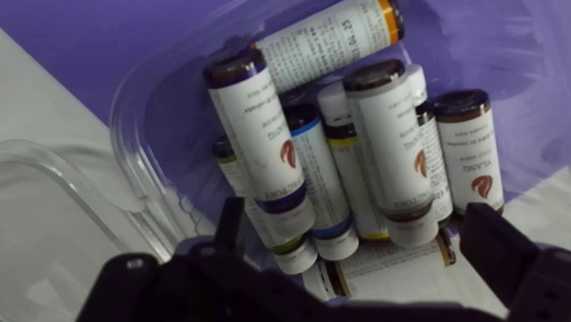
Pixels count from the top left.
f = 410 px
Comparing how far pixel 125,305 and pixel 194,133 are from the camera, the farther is pixel 194,133.
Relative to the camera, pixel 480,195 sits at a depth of 19 cm.
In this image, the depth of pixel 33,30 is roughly 18 cm.
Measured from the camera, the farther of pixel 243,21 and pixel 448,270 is pixel 448,270.
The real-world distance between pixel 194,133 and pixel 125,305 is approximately 12 cm.
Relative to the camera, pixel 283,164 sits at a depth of 16 cm.
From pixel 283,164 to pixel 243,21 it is 7 cm.
